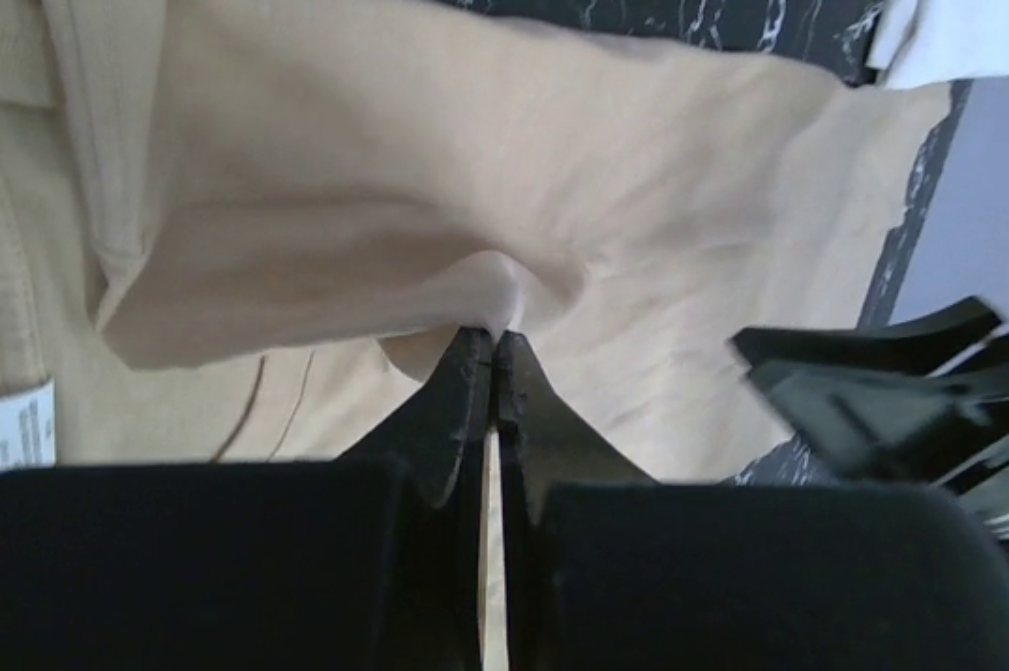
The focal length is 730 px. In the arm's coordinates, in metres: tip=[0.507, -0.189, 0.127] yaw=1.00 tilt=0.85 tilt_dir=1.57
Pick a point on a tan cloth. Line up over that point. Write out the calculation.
Tan cloth: at (229, 154)
Going straight down, the gripper lands at: (256, 196)
Offset right in the picture ≈ -0.006 m
Offset up in the picture ≈ 0.015 m
Picture right, in the arm's axes = (cos(yaw), sin(yaw)) = (cos(1.00), sin(1.00)) = (0.540, 0.841)
Picture up, in the arm's axes = (-sin(yaw), cos(yaw)) = (-0.841, 0.540)
Move = offset right · picture right + offset up · picture up = -0.006 · (0.540, 0.841) + 0.015 · (-0.841, 0.540) = (-0.016, 0.003) m
Target = tip + move = (0.507, -0.189) + (-0.016, 0.003) = (0.491, -0.186) m
Distance to move = √((-0.016)² + 0.003²) = 0.016 m
Lined up before the move (within 0.02 m)? 0.016 < 0.02, so yes
